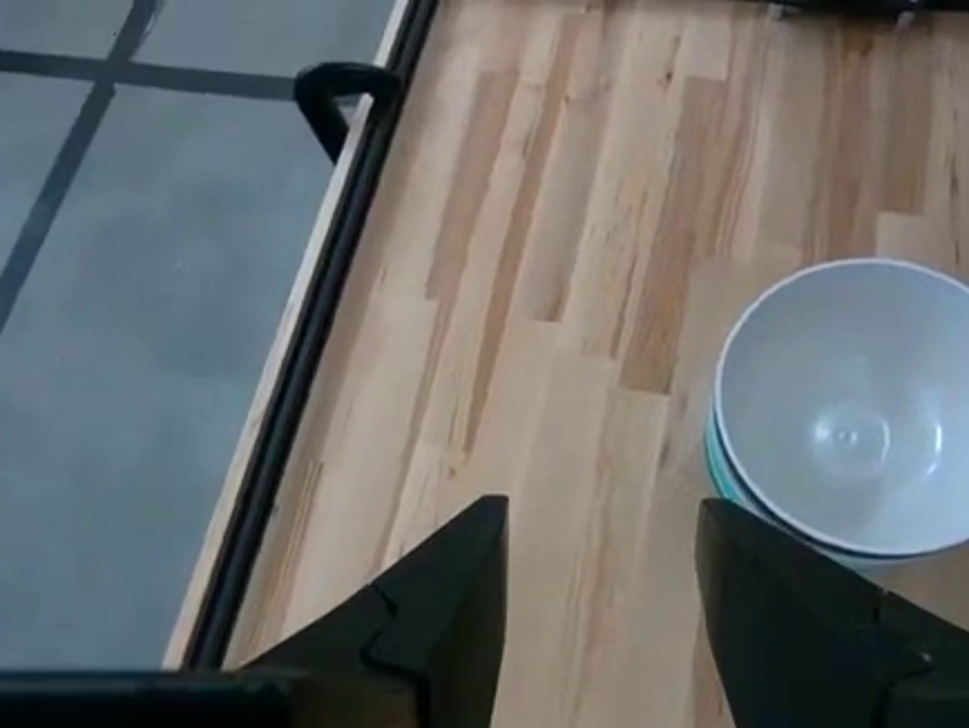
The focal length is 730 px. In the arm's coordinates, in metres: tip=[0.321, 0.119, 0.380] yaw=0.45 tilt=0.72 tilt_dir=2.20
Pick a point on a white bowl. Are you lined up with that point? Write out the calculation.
White bowl: pixel (880, 391)
Where the gripper would land if lowered straight down: (658, 645)
Error right in the picture ≈ 0.126 m
Error up in the picture ≈ 0.122 m
Picture right, in the arm's axes = (cos(yaw), sin(yaw)) = (cos(0.45), sin(0.45)) = (0.900, 0.435)
Picture up, in the arm's axes = (-sin(yaw), cos(yaw)) = (-0.435, 0.900)
Move = error right × picture right + error up × picture up = 0.126 × (0.900, 0.435) + 0.122 × (-0.435, 0.900) = (0.060, 0.165) m
New position = tip + move = (0.321, 0.119) + (0.060, 0.165) = (0.381, 0.284) m
Length of the move = √(0.060² + 0.165²) = 0.176 m
Lined up (within 0.02 m)? 0.176 ≥ 0.02, so no
